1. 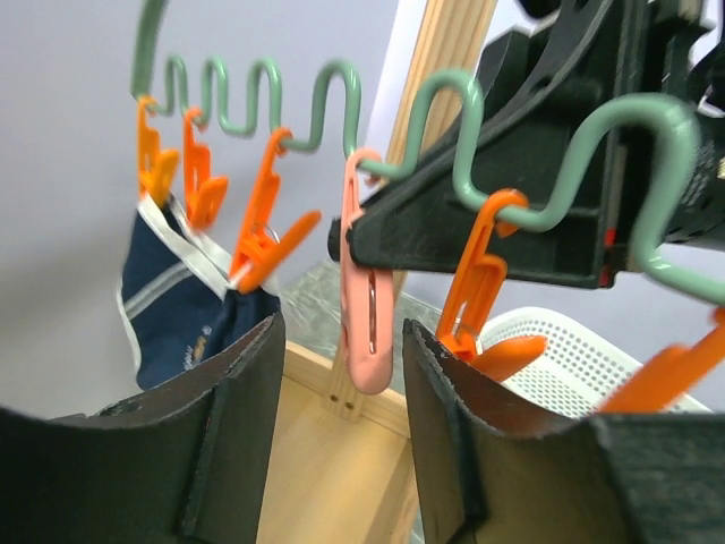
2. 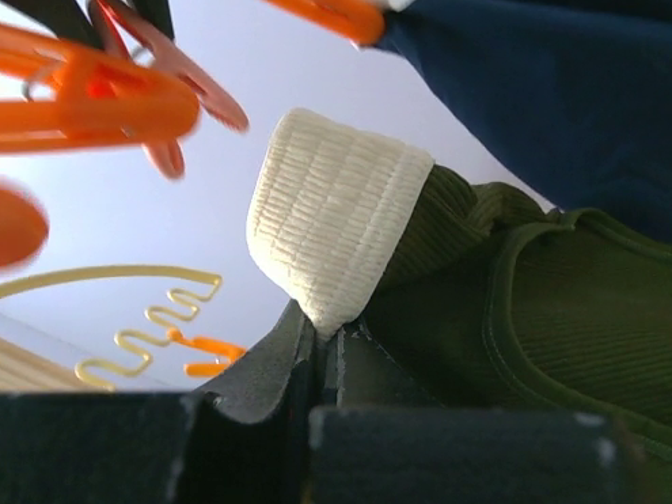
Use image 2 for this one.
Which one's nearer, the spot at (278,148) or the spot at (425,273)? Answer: the spot at (278,148)
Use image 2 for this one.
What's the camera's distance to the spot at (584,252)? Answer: 173 millimetres
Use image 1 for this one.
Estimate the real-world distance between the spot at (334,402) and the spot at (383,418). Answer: 62 millimetres
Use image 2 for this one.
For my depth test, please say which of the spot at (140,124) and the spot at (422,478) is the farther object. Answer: the spot at (140,124)
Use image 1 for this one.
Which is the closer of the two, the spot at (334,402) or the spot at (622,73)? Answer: the spot at (622,73)
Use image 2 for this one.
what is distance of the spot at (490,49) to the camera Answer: 186 millimetres
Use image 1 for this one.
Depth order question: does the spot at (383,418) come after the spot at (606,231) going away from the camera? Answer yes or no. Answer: yes
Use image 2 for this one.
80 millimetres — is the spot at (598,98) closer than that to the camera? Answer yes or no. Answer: no
